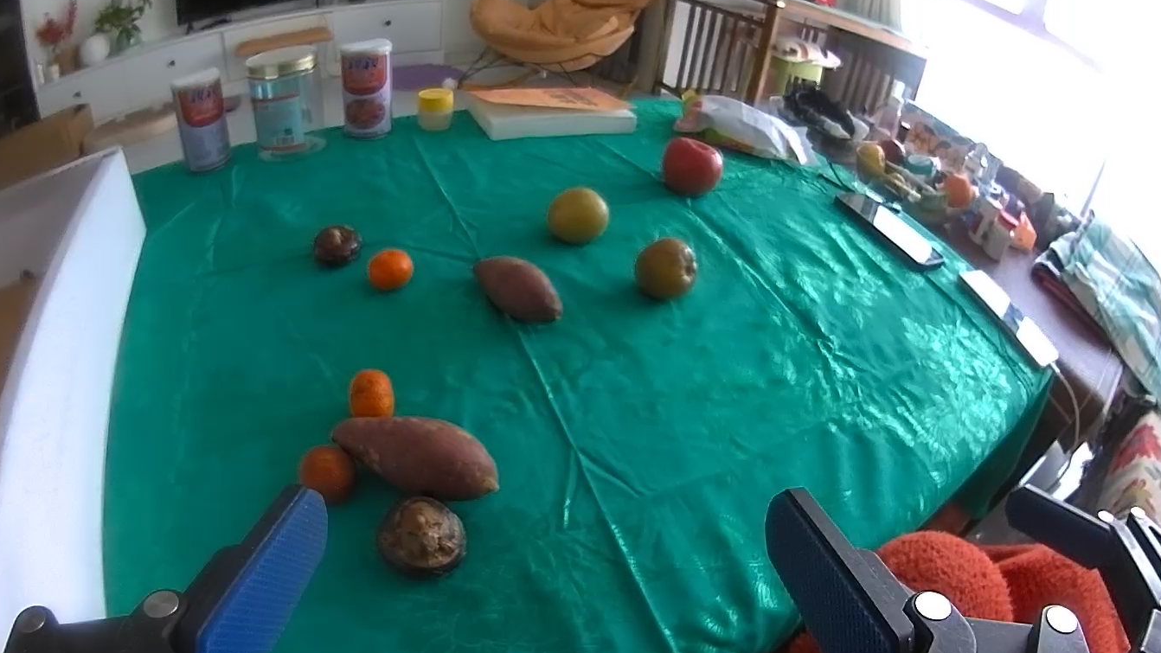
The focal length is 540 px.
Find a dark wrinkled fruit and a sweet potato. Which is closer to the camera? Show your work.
Dark wrinkled fruit: at (421, 536), depth ≈ 23.1 cm
Sweet potato: at (436, 458), depth ≈ 25.6 cm
Comparison: 23.1 < 25.6
Closer to the camera: dark wrinkled fruit
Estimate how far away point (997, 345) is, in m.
0.428
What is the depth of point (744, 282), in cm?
45.3
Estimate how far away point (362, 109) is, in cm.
59.5
